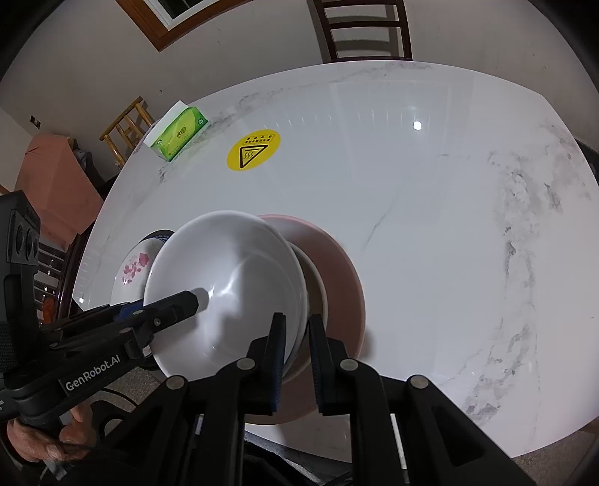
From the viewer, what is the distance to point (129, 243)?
14.99 inches

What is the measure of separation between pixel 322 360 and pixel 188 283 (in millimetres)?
122

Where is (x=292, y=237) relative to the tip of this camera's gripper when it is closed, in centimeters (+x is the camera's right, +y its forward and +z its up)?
(-0.3, 2.8, 5.1)

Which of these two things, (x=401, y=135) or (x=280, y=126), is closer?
(x=401, y=135)

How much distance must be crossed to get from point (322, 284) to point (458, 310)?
142 millimetres

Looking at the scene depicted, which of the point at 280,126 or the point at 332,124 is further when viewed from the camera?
the point at 280,126

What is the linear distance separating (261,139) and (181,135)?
0.740 ft

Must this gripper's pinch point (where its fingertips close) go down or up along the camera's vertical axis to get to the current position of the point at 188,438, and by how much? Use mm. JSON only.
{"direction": "down", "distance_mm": 21}

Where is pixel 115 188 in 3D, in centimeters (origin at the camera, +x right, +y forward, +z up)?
(-57.5, 54.3, 22.6)

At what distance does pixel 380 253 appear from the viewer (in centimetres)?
21.7

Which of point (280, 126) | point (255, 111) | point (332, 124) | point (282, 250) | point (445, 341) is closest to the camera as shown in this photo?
point (282, 250)

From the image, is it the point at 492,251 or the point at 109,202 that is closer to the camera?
the point at 492,251

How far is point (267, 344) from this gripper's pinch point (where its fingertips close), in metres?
0.041

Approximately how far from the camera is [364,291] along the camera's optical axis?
0.687 ft

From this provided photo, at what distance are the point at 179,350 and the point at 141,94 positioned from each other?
1.669m

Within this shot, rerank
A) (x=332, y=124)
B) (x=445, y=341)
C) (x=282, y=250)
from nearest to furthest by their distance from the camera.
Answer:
(x=282, y=250) < (x=445, y=341) < (x=332, y=124)

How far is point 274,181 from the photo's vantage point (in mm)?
296

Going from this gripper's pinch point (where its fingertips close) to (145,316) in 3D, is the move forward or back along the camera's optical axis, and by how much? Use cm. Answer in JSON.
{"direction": "back", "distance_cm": 2.5}

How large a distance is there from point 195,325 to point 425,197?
25.9cm

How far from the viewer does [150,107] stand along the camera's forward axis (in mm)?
1056

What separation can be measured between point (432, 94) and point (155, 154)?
66.6 cm

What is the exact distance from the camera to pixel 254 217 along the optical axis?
0.128 meters

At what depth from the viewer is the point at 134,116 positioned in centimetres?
104.6

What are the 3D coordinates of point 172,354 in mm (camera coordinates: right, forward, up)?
(-86, 134, -67)

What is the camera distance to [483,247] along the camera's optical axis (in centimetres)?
17.9

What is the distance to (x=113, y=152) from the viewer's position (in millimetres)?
1049

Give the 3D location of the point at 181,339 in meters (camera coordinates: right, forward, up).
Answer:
(-0.084, 0.147, -0.059)
